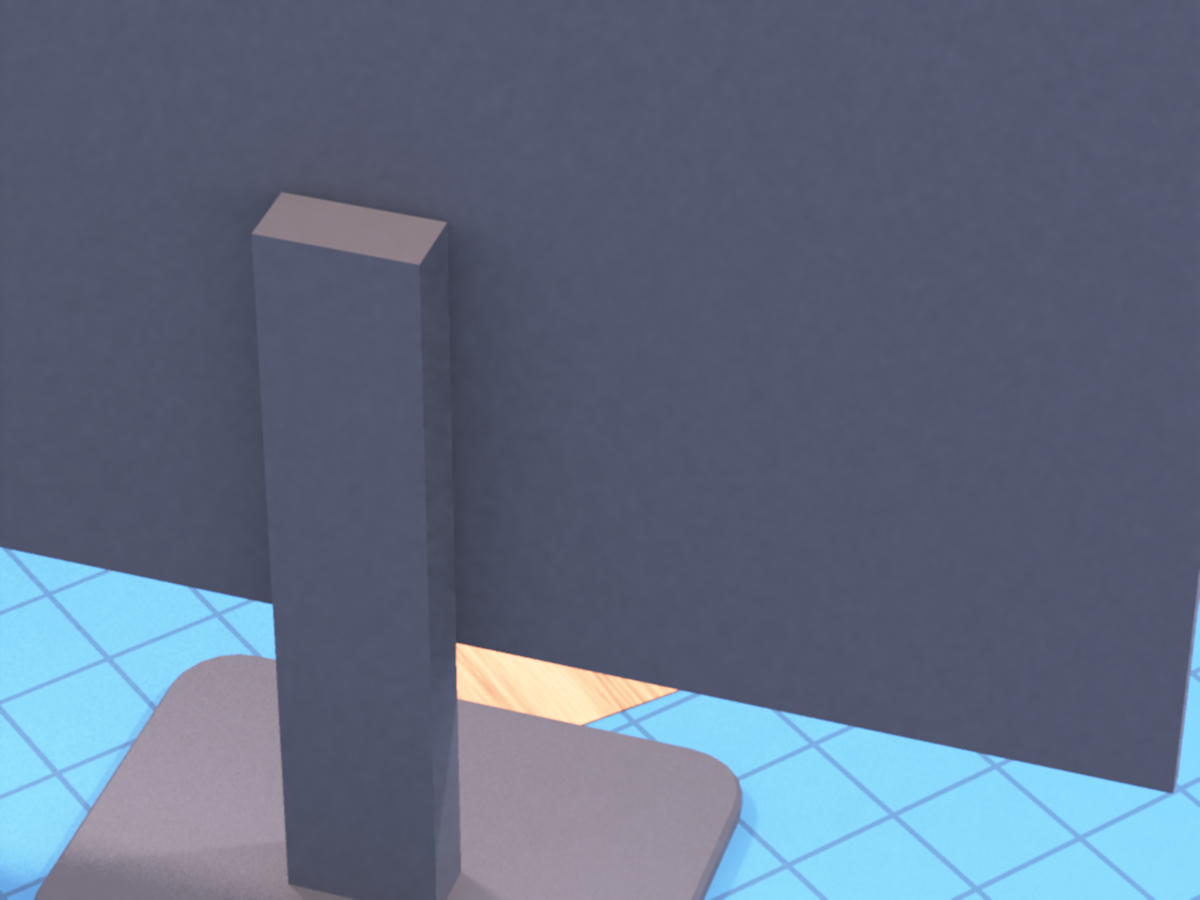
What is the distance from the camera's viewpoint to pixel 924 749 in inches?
57.45

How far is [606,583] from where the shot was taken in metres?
1.296

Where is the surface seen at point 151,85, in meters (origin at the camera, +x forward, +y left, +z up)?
(1.238, 0.140, 0.114)

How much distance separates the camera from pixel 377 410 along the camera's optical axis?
4.098ft

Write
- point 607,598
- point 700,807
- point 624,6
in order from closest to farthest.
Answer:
1. point 624,6
2. point 607,598
3. point 700,807

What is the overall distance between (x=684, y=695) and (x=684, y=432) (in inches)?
9.96

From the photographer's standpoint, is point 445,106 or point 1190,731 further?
point 1190,731

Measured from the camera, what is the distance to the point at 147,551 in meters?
1.352

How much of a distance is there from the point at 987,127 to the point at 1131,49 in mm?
52

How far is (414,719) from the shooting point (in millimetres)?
1320

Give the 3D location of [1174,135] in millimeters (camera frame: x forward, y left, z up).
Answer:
(1133, -164, 90)

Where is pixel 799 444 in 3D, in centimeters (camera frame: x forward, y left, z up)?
(123.8, -6.2, 0.2)

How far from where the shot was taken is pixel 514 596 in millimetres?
1311

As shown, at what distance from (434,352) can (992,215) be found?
0.614 ft

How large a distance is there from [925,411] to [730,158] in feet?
0.332

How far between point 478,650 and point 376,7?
0.373 metres

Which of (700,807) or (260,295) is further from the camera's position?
(700,807)

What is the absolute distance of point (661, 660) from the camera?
51.46 inches

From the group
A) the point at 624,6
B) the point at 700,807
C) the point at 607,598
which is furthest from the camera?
the point at 700,807

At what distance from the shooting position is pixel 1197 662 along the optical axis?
150.1cm

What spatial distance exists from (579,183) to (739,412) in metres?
0.091

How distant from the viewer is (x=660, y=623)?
1.298 metres
